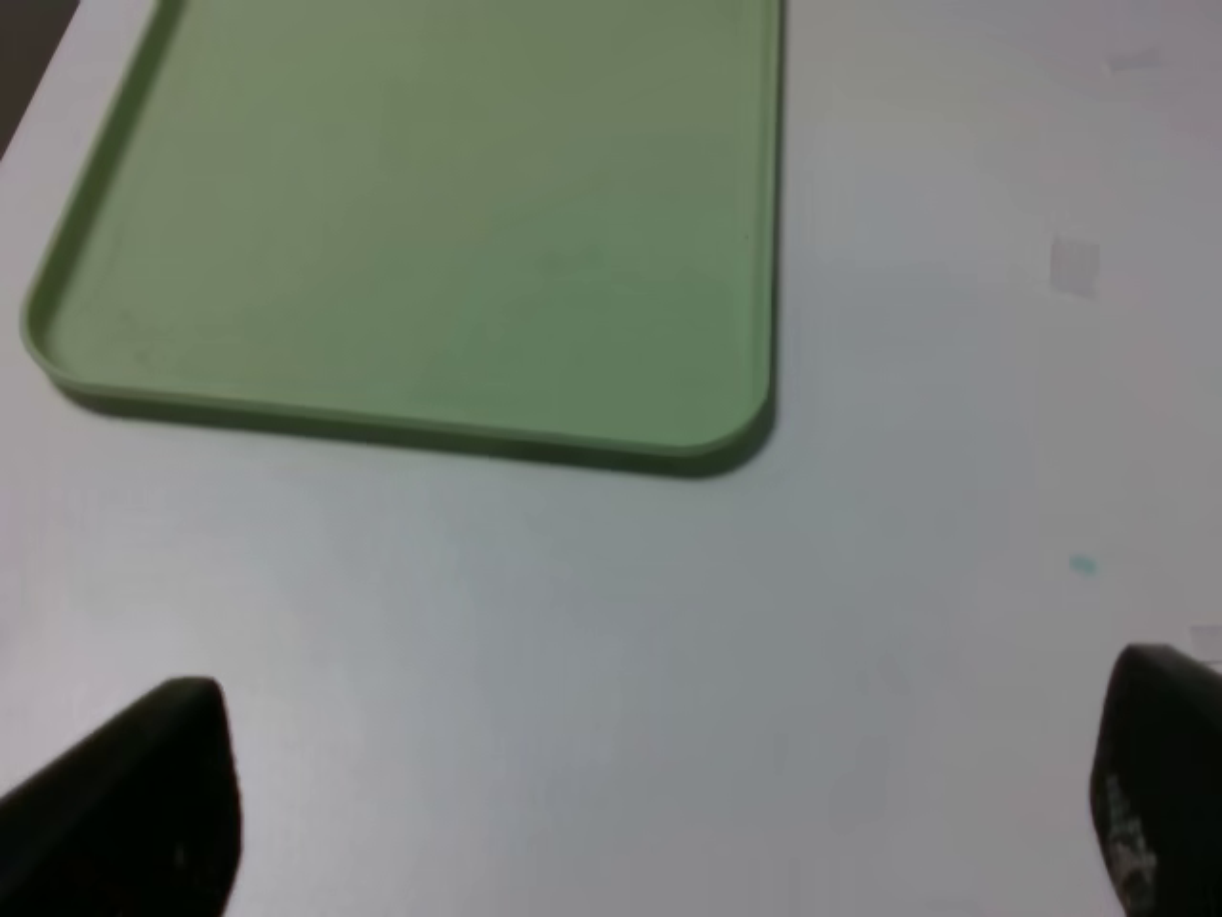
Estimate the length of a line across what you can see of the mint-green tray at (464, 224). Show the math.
Actual size ≈ 26.8 cm
Edge pixels: (64, 220), (772, 236)
Apparent size = sqrt((772 - 64)^2 + (236 - 220)^2) = 708 px
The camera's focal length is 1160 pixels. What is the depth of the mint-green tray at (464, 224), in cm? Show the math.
Distance = focal length * actual size / apparent size = 1160 * 26.8 / 708 = 43.9 cm
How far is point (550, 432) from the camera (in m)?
0.403
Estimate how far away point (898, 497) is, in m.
0.405
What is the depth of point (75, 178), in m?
0.443
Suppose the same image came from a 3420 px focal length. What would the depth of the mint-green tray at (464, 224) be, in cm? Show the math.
Distance = focal length * actual size / apparent size = 3420 * 26.8 / 708 = 129.5 cm
